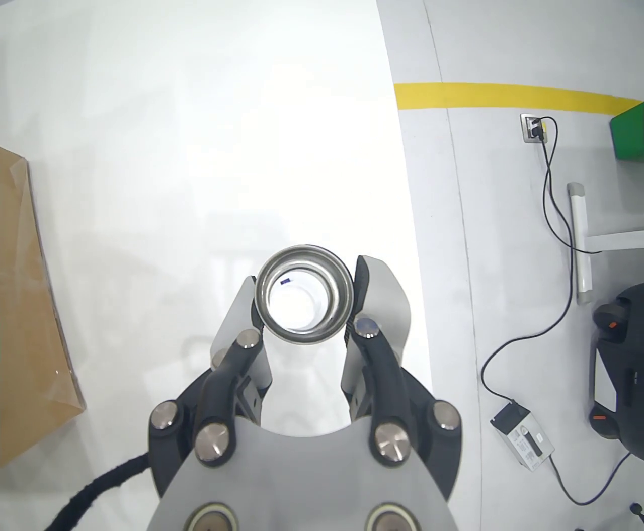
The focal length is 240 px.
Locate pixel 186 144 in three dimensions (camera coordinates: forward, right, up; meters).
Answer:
(0.203, -0.111, 0.108)

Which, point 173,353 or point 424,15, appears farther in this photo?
point 424,15

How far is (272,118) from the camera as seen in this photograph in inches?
8.23

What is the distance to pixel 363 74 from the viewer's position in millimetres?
215

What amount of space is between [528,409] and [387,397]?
1.22 meters

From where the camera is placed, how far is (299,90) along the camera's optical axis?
0.21 m

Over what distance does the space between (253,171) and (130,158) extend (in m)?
0.11

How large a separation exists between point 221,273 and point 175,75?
18.1cm

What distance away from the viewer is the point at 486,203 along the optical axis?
33.83 inches

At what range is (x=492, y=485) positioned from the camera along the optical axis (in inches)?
33.92

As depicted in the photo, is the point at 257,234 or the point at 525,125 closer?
the point at 257,234

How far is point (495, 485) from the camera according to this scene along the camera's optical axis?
0.86 meters

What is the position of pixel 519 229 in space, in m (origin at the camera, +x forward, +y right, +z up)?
(0.869, 0.770, 0.152)

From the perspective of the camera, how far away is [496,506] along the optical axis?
2.847 ft

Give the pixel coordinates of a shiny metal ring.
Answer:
(302,252)

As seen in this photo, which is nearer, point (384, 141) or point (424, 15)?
point (384, 141)

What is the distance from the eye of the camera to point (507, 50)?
2.908 ft

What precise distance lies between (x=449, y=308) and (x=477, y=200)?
1.352ft
